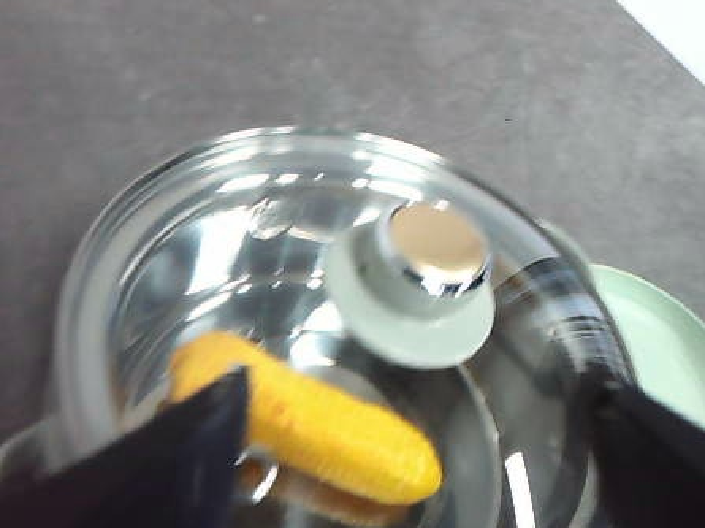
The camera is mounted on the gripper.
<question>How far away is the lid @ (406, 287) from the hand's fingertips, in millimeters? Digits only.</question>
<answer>119</answer>
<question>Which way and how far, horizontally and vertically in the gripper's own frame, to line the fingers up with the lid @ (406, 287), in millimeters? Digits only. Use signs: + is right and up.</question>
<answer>-3, -31</answer>
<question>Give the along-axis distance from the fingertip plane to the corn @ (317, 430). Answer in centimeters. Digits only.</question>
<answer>13.7</answer>
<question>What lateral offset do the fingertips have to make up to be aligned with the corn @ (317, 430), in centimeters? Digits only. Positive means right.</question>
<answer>-4.1</answer>
